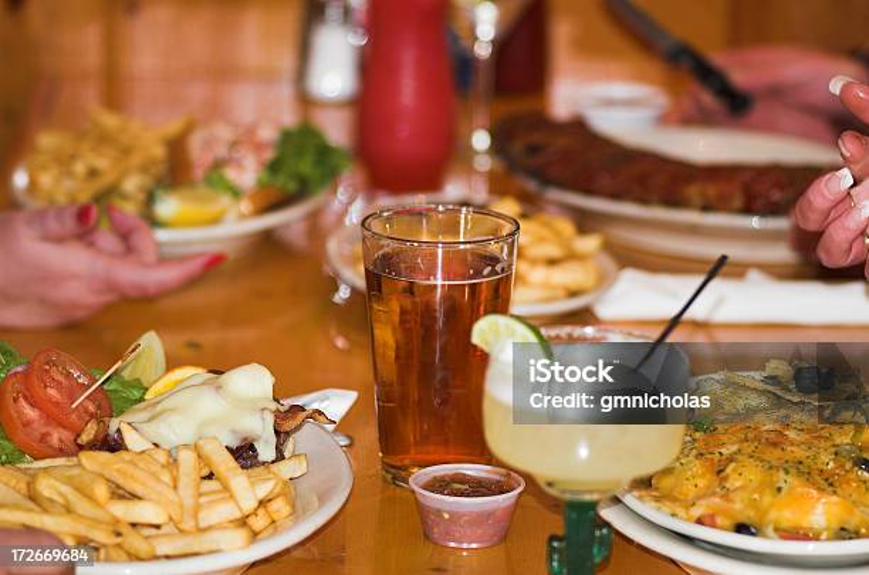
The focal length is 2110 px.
range to the spot at (84, 185) (meters) = 1.7
the glass of iced tea seen at (433, 327) distance to camera (meters) = 1.2
estimated depth of the plate of french fries seen at (164, 182) (meters) = 1.7
